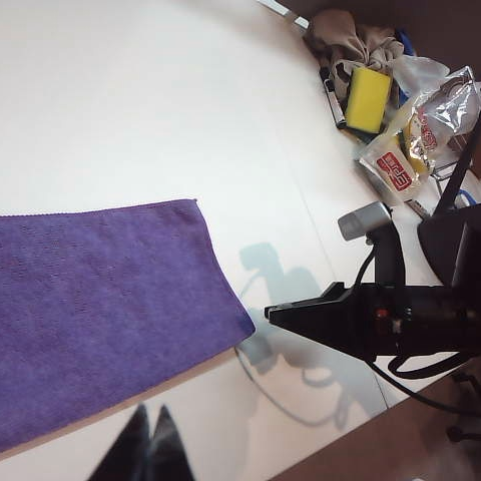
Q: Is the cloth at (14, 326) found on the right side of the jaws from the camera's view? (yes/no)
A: no
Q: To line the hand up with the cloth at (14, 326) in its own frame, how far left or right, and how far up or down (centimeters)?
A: left: 10.9, then down: 11.1
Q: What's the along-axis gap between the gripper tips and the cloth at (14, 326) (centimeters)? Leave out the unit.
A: 16.6
